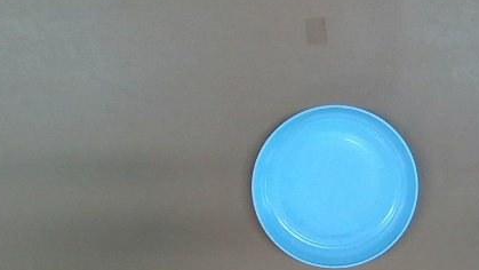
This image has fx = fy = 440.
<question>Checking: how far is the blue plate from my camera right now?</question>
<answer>About 54.6cm.</answer>
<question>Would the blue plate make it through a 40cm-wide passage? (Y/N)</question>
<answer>Y</answer>
